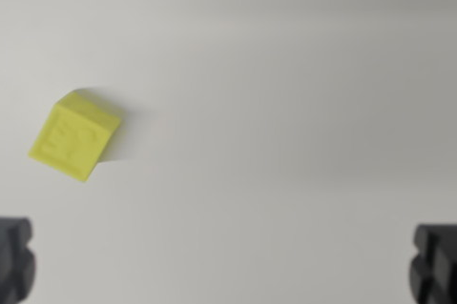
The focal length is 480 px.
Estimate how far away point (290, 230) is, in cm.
50.0
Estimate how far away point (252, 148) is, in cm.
48.1
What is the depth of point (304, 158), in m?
0.486
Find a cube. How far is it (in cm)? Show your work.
Position in the image: (74, 135)
Edges: (56, 168), (94, 103)
Size in the image = √((94 − 56)² + (168 − 103)²) = 75 px
Real size ≈ 6.9 cm
Distance from the camera = focal length × real size ÷ size in the image = 480 × 6.9 ÷ 75 = 44.2 cm
